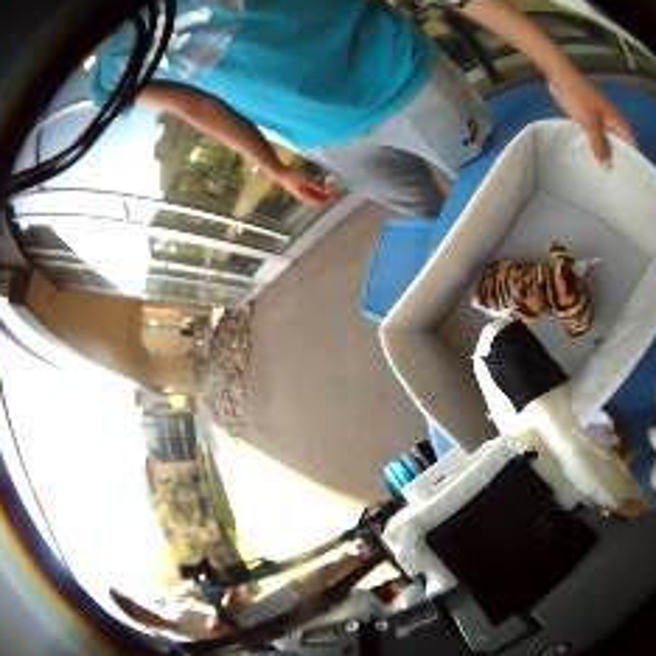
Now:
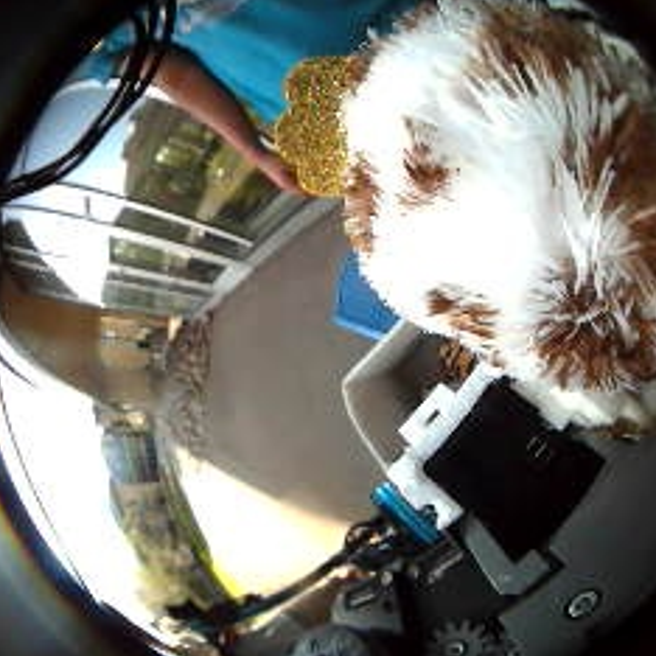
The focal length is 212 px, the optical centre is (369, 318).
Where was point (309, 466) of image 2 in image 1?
[339, 447]
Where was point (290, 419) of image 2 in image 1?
[323, 402]
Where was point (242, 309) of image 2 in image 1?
[281, 299]
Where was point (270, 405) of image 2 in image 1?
[306, 388]
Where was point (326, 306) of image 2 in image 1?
[359, 297]
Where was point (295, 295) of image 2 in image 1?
[331, 286]
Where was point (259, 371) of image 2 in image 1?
[297, 357]
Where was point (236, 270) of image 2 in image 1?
[276, 263]
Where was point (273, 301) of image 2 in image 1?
[310, 291]
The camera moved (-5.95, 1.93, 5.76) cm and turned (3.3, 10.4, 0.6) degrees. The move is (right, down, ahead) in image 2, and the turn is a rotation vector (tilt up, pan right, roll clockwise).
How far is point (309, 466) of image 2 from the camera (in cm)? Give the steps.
In image 1: (339, 447)
Lens distortion: too large to triangulate
Depth by eye ≈ 154.3 cm
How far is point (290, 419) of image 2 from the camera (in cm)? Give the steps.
In image 1: (323, 402)
Lens distortion: too large to triangulate
Depth by eye ≈ 173.2 cm
